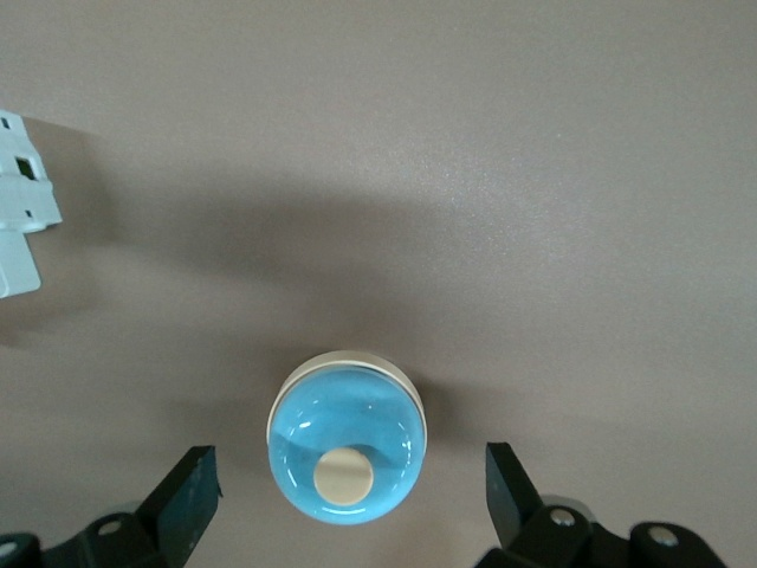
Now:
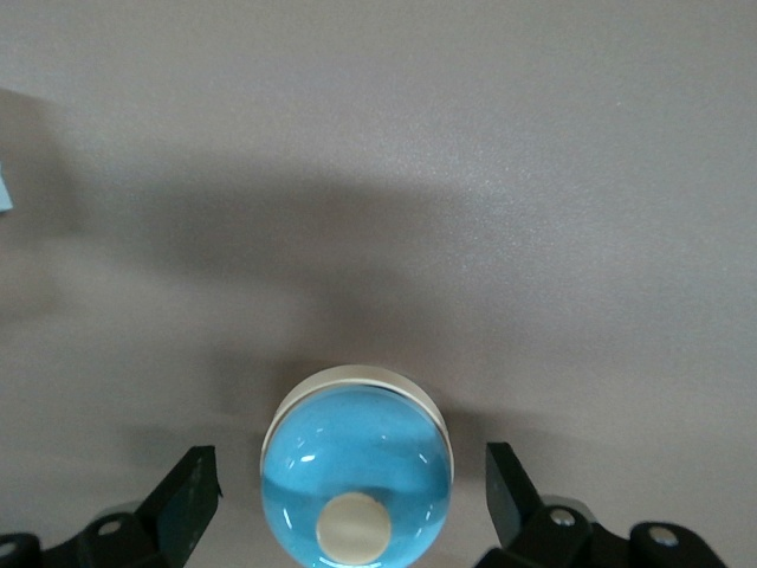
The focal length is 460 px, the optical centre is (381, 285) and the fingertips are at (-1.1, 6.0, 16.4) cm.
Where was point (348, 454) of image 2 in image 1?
[339, 420]
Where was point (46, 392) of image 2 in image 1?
[87, 375]
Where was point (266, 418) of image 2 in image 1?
[273, 393]
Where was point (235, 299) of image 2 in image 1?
[246, 296]
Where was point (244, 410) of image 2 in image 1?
[254, 387]
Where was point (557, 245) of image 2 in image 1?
[511, 250]
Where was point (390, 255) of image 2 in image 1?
[374, 259]
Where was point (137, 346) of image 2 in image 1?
[164, 335]
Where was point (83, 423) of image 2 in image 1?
[118, 400]
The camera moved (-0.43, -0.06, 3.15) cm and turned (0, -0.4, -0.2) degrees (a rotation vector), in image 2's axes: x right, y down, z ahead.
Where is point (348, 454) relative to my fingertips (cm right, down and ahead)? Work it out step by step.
Match in image 1: (339, 420)
Lens distortion: small
Without the rotation = (339, 420) rotated by (0, 0.4, 0.2) degrees = (342, 420)
Disparity in y = 420 - 454 = -34 px
Pixels from centre = 420 - 285 = 135 px
Depth = (focal length * move down - pixels from centre * move ahead) / disparity = (460 * (-0.06) - 135 * 3.15) / (-34) = (-27.6 - 425.25) / (-34) = -452.85 / (-34) = 13.3 cm
Right of the camera = (x - centre x) * depth / focal length = (348 - 381) * 13.3 / 460 = -1.0 cm
Down from the camera = (y - centre y) * depth / focal length = (454 - 285) * 13.3 / 460 = 4.9 cm
From the fingertips = (right, down, depth) - fingertips = (-1.0, 4.9, 13.3) - (-1.1, 6.0, 16.4) = (0.1, -1.1, -3.1) cm
Would the fingertips close on that exact spot? maybe
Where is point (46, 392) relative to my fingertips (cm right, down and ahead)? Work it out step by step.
Match in image 1: (87, 375)
Lens distortion: small
Without the rotation = (87, 375) rotated by (0, 0.4, 0.2) degrees = (91, 374)
Disparity in x = 91 - 46 = 45 px
Pixels from centre = 91 - 381 = -290 px
Depth = (focal length * move right - pixels from centre * move ahead) / disparity = (460 * (-0.43) - (-290) * 3.15) / 45 = (-197.8 - (-913.5)) / 45 = 715.7 / 45 = 15.9 cm
Right of the camera = (x - centre x) * depth / focal length = (46 - 381) * 15.9 / 460 = -11.6 cm
Down from the camera = (y - centre y) * depth / focal length = (392 - 285) * 15.9 / 460 = 3.7 cm
From the fingertips = (right, down, depth) - fingertips = (-11.6, 3.7, 15.9) - (-1.1, 6.0, 16.4) = (-10.5, -2.3, -0.5) cm
Would the fingertips close on that exact spot? no
